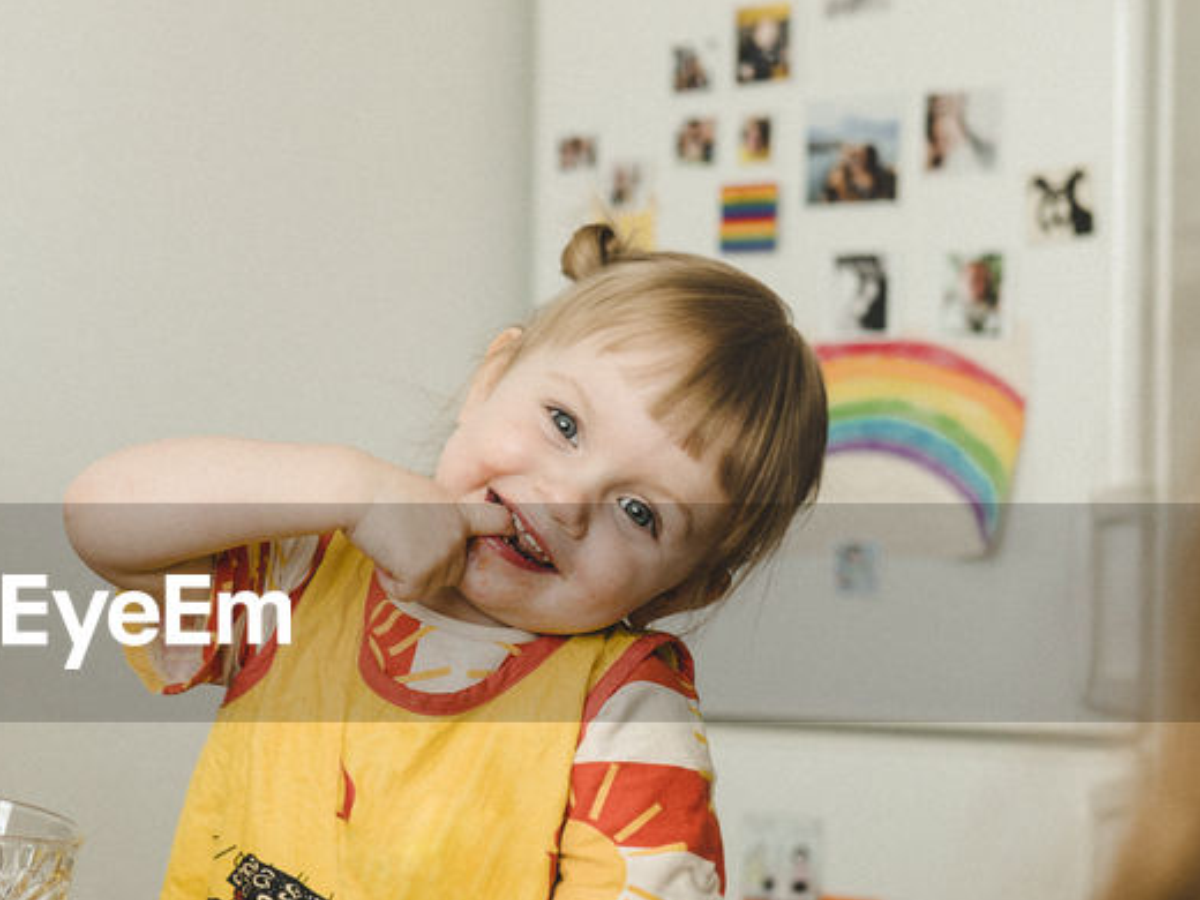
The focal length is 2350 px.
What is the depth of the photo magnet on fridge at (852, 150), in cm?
268.4
